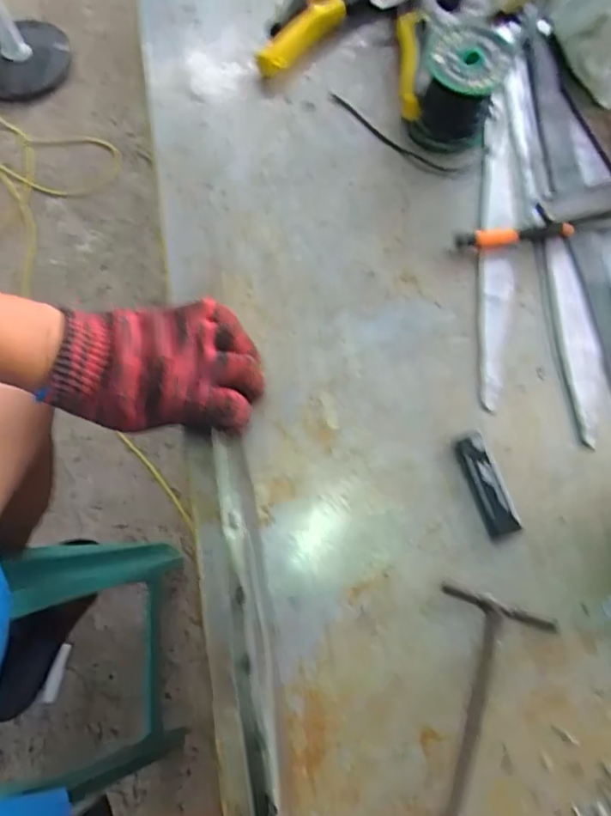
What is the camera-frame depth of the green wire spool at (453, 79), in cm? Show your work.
Edges: (474, 21), (448, 154)
True size across the view ≈ 11.6 cm
Apparent size = √((474 - 448)² + (154 - 21)²) = 136 px
Focal length ≈ 580 px
Depth = focal length · true size / apparent size = 580 · 11.6 / 136 = 49.5 cm
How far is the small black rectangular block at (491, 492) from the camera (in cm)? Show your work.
Edges: (462, 434), (507, 537)
True size across the view ≈ 8.2 cm
Apparent size = √((507 - 462)² + (537 - 434)²) = 112 px
Depth = focal length · true size / apparent size = 580 · 8.2 / 112 = 42.5 cm
